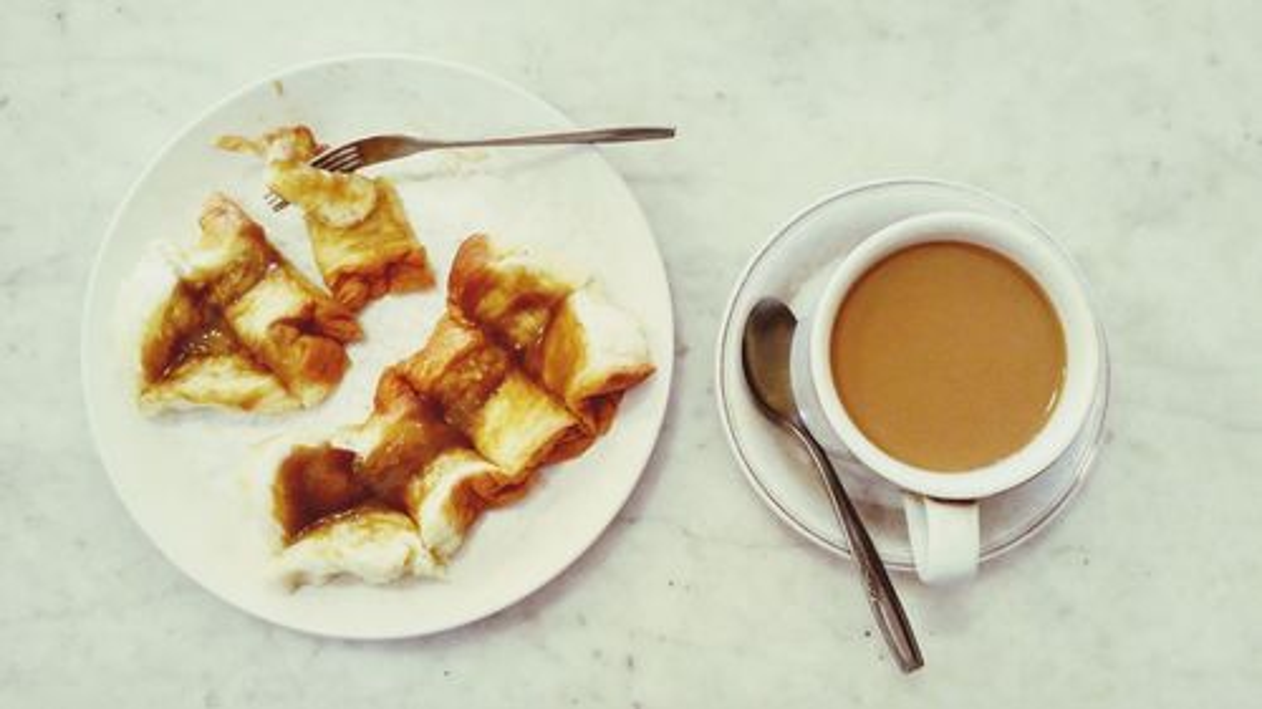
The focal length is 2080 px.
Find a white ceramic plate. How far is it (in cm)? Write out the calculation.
Pixel: (442, 218)
Edge pixels: (205, 586), (538, 102)
Size in pixels = √((538 − 205)² + (586 − 102)²) = 587 px
Actual size ≈ 22.8 cm
Depth = focal length × actual size ÷ size in pixels = 2080 × 22.8 ÷ 587 = 80.8 cm
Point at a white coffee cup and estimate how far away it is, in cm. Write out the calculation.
Pixel: (930, 488)
Edge pixels: (919, 576), (980, 215)
Size in pixels = √((980 − 919)² + (576 − 215)²) = 366 px
Actual size ≈ 12.6 cm
Depth = focal length × actual size ÷ size in pixels = 2080 × 12.6 ÷ 366 = 71.6 cm
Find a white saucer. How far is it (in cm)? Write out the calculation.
Pixel: (788, 462)
Edge pixels: (793, 220), (985, 558)
Size in pixels = √((985 − 793)² + (558 − 220)²) = 389 px
Actual size ≈ 14.6 cm
Depth = focal length × actual size ÷ size in pixels = 2080 × 14.6 ÷ 389 = 78.1 cm
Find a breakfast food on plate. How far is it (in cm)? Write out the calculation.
Pixel: (455, 425)
Edge pixels: (283, 576), (601, 298)
Size in pixels = √((601 − 283)² + (576 − 298)²) = 422 px
Actual size ≈ 16.3 cm
Depth = focal length × actual size ÷ size in pixels = 2080 × 16.3 ÷ 422 = 80.3 cm
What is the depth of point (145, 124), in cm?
83.7
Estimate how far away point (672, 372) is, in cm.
80.7
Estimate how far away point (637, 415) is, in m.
0.796
